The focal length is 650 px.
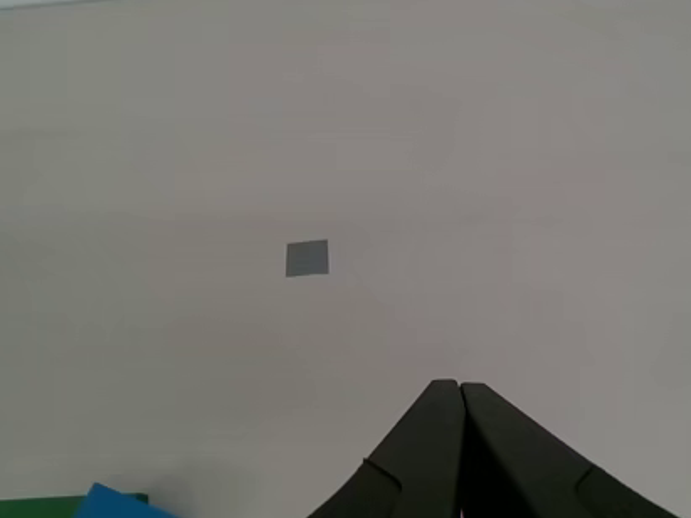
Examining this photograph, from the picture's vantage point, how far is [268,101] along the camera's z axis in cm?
47.0

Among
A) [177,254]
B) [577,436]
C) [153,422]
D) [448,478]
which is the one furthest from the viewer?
[177,254]

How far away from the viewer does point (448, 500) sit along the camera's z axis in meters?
0.064

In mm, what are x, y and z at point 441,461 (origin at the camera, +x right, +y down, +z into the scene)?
(11, 23, 73)

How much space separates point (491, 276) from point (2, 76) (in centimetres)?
41.0

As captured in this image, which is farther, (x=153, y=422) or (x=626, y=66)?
(x=626, y=66)

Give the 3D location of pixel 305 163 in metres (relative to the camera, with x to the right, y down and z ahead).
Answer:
(-0.025, -0.062, 0.434)

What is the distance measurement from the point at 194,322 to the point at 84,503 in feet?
0.382

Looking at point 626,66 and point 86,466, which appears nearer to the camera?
point 86,466

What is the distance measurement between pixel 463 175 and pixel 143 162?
216 mm

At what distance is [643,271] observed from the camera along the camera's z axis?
35.2 cm

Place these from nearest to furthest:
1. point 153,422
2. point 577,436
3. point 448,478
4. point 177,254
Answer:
1. point 448,478
2. point 577,436
3. point 153,422
4. point 177,254

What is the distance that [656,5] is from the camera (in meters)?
0.462

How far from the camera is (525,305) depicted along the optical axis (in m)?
0.354

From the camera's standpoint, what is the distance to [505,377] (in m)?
0.333

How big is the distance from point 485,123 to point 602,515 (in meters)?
0.392

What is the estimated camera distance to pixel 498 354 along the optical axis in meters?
0.341

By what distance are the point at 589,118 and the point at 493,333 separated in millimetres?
169

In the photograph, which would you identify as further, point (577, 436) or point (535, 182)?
point (535, 182)

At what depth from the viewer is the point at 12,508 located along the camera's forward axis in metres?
0.340

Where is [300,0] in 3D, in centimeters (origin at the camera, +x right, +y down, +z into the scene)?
(-3.5, -20.2, 52.4)

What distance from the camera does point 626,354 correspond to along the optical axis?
12.93 inches

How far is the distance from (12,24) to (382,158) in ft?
1.143
